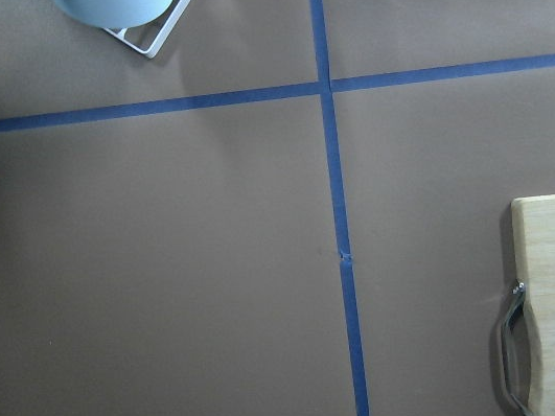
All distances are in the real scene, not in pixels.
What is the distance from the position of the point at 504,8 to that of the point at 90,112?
13.25 inches

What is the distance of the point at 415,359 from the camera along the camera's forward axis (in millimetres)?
383

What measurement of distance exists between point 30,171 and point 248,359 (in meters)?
0.227

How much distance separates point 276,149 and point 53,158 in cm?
17.6

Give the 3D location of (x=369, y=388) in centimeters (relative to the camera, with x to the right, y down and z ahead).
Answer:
(7.3, 14.2, 38.5)

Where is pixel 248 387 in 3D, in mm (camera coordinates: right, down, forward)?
(-23, 142, 388)

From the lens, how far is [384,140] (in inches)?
14.96

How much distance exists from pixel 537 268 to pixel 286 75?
0.793 ft

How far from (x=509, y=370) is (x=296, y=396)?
168mm

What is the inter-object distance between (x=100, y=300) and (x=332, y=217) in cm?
19.5

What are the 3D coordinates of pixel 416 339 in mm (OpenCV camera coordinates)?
(109, 103, 382)

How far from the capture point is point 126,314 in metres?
0.390

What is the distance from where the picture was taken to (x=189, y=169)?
386 mm

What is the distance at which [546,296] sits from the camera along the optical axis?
0.363 meters

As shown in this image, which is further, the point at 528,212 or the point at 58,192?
the point at 58,192

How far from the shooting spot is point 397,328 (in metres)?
0.383

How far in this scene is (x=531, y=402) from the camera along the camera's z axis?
0.374 metres

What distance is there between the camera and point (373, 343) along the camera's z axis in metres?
0.384

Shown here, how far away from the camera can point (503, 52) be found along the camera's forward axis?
14.77 inches

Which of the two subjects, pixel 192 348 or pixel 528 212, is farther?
pixel 192 348
